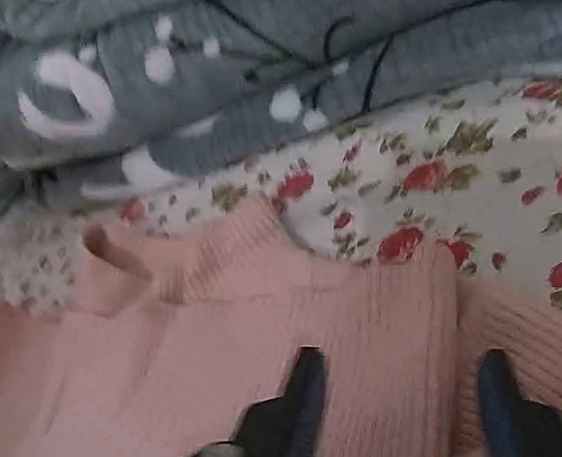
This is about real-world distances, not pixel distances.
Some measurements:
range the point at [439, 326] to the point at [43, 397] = 8.5 inches
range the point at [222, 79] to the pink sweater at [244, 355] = 6.3 inches
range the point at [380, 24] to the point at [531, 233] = 5.1 inches
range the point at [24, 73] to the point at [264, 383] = 12.0 inches
